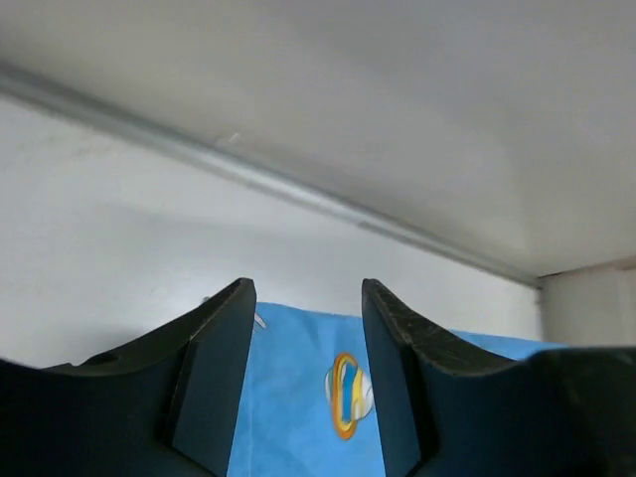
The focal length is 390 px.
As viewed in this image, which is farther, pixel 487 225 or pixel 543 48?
pixel 487 225

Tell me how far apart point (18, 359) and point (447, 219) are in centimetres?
57.5

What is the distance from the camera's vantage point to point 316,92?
1.241 ft

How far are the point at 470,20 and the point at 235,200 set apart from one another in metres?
0.314

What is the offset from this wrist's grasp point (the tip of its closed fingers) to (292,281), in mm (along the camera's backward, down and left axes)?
(-356, 32, 31)

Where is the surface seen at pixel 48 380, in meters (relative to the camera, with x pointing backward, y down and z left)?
(-0.042, 0.015, 0.030)

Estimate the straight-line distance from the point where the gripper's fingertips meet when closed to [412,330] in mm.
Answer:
64

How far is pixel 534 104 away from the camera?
36.6cm

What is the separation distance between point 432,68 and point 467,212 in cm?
31.7

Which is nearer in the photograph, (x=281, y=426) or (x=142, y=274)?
(x=142, y=274)

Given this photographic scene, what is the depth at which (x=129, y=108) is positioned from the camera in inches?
16.82

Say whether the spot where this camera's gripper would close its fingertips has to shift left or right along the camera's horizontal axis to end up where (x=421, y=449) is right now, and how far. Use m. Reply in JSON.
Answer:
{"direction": "right", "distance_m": 0.024}

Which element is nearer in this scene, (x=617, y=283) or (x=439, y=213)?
(x=439, y=213)

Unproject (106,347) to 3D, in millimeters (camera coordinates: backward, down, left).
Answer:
(-372, 100, 207)

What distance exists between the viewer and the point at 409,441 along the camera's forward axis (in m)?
0.075

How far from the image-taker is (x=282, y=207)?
52.3 cm

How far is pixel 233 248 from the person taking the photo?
468mm

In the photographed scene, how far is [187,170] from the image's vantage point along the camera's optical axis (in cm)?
45.7

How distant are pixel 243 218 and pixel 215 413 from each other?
400 mm

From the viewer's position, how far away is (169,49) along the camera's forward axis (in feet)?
1.117

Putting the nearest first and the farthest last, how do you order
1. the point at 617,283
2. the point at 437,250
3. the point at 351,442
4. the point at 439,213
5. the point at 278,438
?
the point at 278,438 < the point at 351,442 < the point at 439,213 < the point at 437,250 < the point at 617,283

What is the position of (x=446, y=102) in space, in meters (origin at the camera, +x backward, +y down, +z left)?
(-0.376, -0.137, -0.122)

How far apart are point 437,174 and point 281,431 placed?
368 mm

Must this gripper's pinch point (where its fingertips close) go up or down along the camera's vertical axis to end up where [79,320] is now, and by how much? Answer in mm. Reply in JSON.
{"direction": "down", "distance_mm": 56}

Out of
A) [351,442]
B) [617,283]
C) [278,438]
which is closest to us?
[278,438]

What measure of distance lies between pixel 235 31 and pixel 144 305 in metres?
0.275

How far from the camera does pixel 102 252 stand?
0.388 meters
